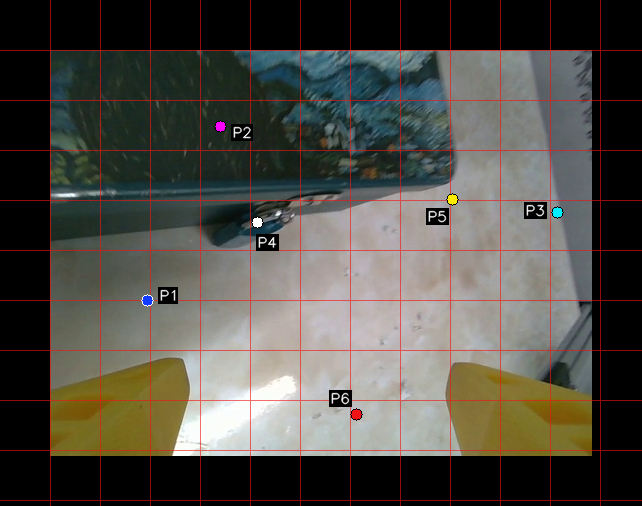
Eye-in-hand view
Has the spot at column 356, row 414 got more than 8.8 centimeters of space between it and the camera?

yes

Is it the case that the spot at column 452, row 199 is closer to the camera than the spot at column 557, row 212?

yes

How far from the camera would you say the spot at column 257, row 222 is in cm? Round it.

13 centimeters

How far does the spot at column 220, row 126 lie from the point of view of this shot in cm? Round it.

8 centimeters

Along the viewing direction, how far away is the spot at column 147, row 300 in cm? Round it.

14 centimeters

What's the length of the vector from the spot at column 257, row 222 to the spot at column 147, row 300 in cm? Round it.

6 centimeters

